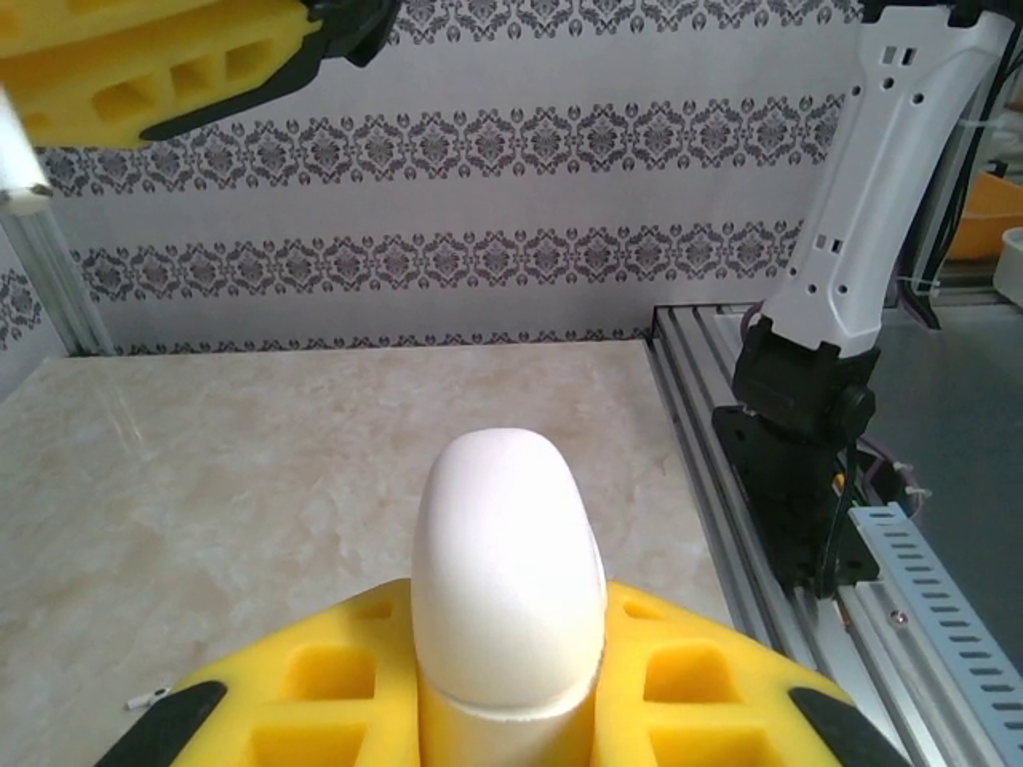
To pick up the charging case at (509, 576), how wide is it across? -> 2.0 cm.
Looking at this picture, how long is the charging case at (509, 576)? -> 3.1 cm.
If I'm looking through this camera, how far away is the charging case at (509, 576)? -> 6.1 cm.
